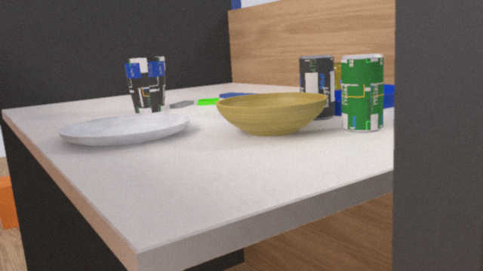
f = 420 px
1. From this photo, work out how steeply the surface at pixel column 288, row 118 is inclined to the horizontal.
Around 53 deg.
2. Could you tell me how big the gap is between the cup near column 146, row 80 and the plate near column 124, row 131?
Around 16.2 cm.
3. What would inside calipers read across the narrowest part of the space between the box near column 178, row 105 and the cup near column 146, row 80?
Around 1.6 cm.
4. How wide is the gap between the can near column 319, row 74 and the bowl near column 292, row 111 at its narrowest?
Around 1.7 cm.
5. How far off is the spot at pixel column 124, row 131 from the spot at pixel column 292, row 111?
Around 33.4 cm.
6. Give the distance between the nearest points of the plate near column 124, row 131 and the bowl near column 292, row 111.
Around 6.2 cm.
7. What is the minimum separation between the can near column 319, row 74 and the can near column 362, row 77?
Around 7.8 cm.
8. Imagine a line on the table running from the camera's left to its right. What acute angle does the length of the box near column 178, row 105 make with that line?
Around 68 deg.
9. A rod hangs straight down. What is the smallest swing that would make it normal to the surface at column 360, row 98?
Around 90 deg.
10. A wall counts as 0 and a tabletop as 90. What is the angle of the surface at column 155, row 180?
Around 90 deg.
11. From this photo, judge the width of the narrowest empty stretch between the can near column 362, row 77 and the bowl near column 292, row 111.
Around 2.2 cm.
